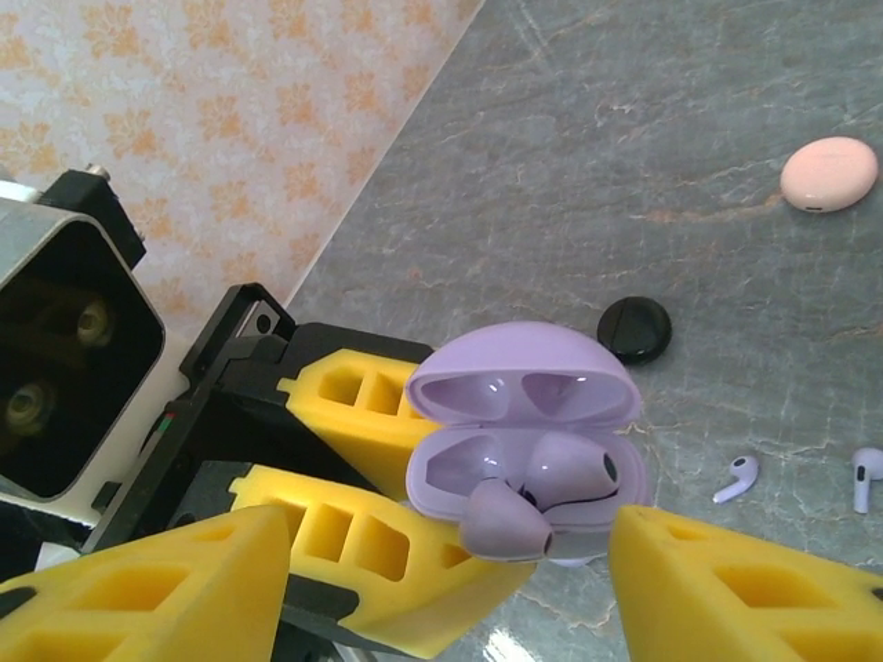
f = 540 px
<question>First claim: the black round puck is nearer the camera than the lilac earbud seen at column 571, row 469. Second claim: the lilac earbud seen at column 571, row 469 is nearer the camera than the black round puck. Which is false, the first claim or the second claim?</question>
<answer>The first claim</answer>
<question>Would the black round puck need a longer hook than the lid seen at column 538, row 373 to pull it in to the camera?</question>
<answer>Yes</answer>
<question>If someone meant to list the small pale earbud seen at column 742, row 468 and the lid from left to right but mistakenly went right to left, which would they name first, the lid or the small pale earbud seen at column 742, row 468?</question>
<answer>The small pale earbud</answer>
<question>Suppose each object is pasted where the other one was. Is the small pale earbud seen at column 742, row 468 now to the left or right of the lid?</question>
<answer>Left</answer>
<question>Reading the image line by line, starting at the top like a page of text, which of the lilac earbud seen at column 571, row 469 or the black round puck comes later?</question>
<answer>The lilac earbud</answer>
<question>To blur out the black round puck for privacy, which half of the image can stay sharp, right or left?</question>
<answer>Left</answer>
